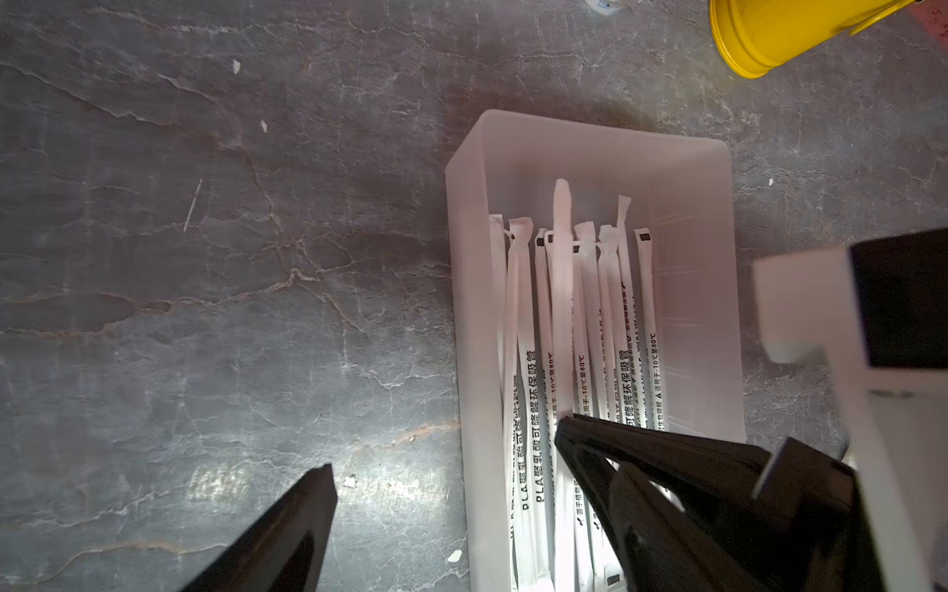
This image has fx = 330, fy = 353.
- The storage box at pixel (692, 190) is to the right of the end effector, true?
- Yes.
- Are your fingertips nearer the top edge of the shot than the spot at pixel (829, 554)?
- Yes.
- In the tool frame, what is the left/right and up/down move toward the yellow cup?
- Right: 23.7 cm, up: 14.4 cm.
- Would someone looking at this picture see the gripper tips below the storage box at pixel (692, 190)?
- Yes.
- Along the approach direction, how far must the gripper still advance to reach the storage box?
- 17.5 cm.
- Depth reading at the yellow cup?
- 26.9 cm.
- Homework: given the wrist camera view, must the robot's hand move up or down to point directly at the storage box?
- Up.
